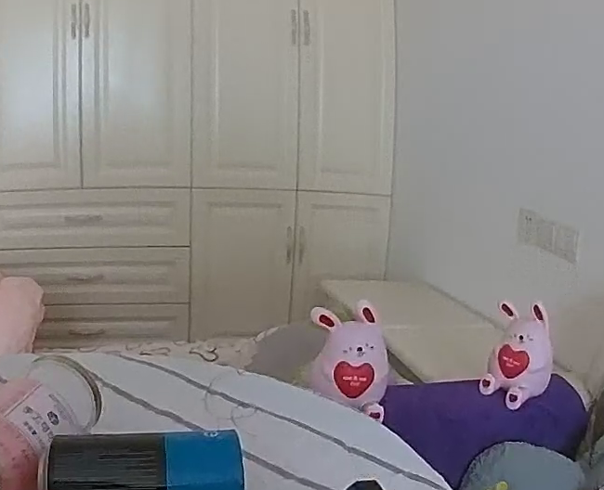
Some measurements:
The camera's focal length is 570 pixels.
1. Of the surface at column 273, row 283 and the surface at column 449, row 114, which one is farther from the camera? Reply in plain English.
The farther one is the surface at column 273, row 283.
2. How far back from the lens is the surface at column 92, row 149? Reply in plain English.
The camera is 6.4 feet from the surface at column 92, row 149.
3. farther from camera: the surface at column 464, row 255 or the surface at column 390, row 212? Reply in plain English.
I think the surface at column 390, row 212.
